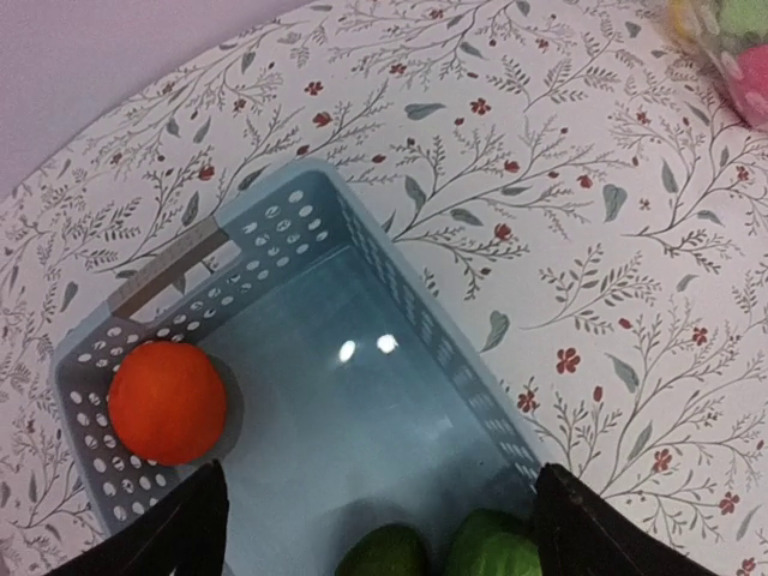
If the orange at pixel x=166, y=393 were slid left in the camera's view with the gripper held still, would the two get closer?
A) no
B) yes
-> A
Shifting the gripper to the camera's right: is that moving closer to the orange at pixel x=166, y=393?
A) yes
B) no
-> B
